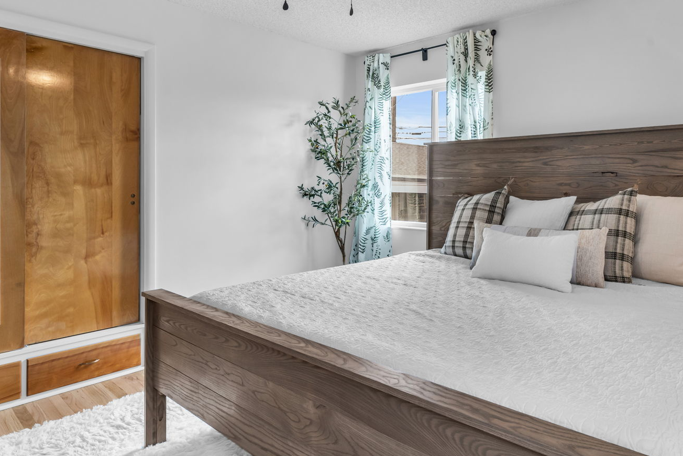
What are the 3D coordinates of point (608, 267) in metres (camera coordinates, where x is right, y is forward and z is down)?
(1.33, 2.11, 0.20)

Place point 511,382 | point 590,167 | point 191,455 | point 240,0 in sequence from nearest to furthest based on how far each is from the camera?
point 511,382 < point 191,455 < point 590,167 < point 240,0

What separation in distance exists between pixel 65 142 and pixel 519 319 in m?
2.85

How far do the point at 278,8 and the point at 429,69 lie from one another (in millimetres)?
1368

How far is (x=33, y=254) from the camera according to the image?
3.00 meters

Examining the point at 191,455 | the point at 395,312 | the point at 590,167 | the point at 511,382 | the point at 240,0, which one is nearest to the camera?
the point at 511,382

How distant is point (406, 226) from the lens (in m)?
4.25

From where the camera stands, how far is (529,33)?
3.08 m

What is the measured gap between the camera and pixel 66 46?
118 inches

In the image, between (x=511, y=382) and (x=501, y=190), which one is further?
(x=501, y=190)

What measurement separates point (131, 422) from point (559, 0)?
3551 millimetres

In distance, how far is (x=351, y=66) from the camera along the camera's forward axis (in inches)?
178

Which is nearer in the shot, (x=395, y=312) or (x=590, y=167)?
(x=395, y=312)

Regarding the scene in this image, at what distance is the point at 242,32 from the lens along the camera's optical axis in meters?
3.73

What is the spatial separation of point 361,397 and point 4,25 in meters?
2.88

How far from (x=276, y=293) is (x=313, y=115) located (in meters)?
2.55

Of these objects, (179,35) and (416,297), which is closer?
(416,297)

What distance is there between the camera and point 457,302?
6.00ft

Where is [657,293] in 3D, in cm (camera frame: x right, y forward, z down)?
(141, 187, 29)

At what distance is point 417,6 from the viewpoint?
310cm

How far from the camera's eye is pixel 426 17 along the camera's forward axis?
329 centimetres

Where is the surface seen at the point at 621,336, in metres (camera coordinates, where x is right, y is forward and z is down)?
(0.88, 1.34, 0.34)

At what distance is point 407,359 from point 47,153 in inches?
105
